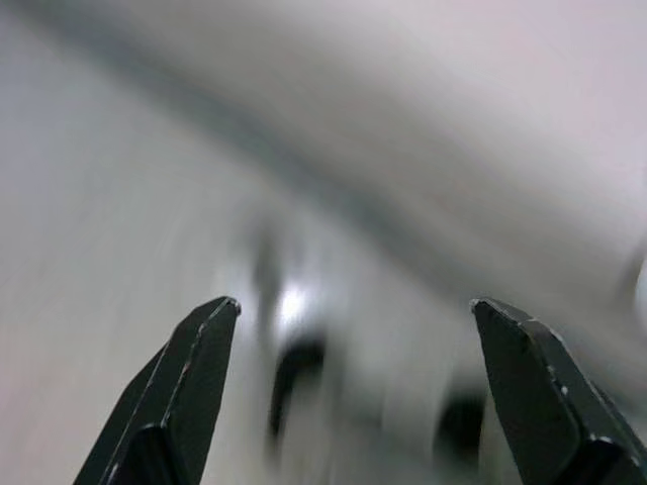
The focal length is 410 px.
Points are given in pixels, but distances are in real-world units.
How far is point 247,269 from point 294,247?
7.3 centimetres

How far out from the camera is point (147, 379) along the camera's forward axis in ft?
0.246

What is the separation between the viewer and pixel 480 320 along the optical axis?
0.112 m

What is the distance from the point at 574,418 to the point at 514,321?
0.026 m

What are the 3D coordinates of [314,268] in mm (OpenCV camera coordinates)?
(-14, 36, 557)

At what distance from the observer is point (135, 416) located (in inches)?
2.69

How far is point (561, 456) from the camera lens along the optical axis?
7.1 cm

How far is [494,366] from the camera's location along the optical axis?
10.0 cm

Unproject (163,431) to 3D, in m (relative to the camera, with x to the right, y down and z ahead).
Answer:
(-0.027, 0.031, 0.067)

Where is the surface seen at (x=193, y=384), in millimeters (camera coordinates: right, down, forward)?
(-25, 27, 77)

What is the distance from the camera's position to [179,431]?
7.1 centimetres

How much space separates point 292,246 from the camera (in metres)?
0.581

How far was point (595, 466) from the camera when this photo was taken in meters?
0.067

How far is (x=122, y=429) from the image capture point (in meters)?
0.067
